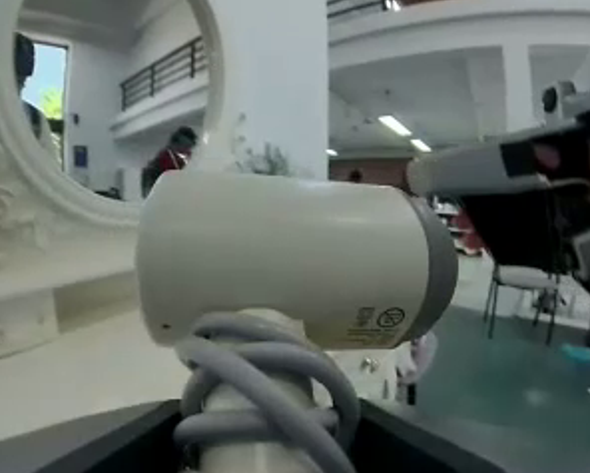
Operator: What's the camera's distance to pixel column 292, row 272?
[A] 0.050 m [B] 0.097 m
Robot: [B] 0.097 m
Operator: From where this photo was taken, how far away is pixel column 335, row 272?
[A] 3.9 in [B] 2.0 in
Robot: [A] 3.9 in
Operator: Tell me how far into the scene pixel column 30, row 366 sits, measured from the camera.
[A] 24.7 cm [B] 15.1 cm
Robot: [A] 24.7 cm
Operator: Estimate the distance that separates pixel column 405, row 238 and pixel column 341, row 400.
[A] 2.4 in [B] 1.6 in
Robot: [A] 2.4 in
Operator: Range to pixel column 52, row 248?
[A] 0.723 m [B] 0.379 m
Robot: [B] 0.379 m
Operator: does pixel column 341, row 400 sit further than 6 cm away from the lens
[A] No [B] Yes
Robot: [B] Yes
